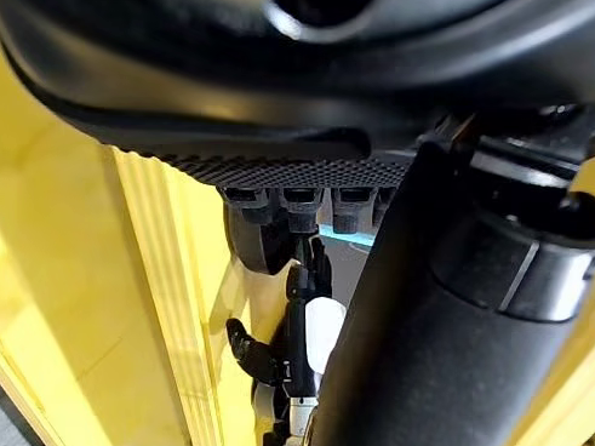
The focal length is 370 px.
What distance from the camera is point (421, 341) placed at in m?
0.064

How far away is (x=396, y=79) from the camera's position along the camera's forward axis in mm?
49

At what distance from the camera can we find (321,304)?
408 millimetres

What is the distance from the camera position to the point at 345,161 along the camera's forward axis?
0.080 m

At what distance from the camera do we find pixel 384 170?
87mm

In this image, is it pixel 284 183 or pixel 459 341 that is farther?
pixel 284 183

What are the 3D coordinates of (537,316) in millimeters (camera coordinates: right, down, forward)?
(39, 15, 56)

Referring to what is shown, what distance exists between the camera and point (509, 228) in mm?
53

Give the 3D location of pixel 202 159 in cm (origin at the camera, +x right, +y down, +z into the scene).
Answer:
(-2.1, -1.4, 8.7)

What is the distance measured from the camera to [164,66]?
54 mm

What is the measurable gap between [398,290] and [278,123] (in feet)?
0.116

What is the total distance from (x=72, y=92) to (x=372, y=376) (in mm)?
72

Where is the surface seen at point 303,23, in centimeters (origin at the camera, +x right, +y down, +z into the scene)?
(0.1, -2.4, 4.7)

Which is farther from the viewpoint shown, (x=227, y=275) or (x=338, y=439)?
(x=227, y=275)

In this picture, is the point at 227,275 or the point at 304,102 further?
the point at 227,275

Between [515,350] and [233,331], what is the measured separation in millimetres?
424

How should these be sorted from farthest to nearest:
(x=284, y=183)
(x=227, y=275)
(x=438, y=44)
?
(x=227, y=275), (x=284, y=183), (x=438, y=44)

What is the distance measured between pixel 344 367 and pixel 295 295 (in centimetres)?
33.9

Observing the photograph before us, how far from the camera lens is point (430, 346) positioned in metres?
0.063

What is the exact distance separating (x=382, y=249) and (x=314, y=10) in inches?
1.59

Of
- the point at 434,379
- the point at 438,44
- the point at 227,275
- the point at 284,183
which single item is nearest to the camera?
the point at 438,44

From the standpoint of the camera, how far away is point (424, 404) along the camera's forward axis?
0.068m

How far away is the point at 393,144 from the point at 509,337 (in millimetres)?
39
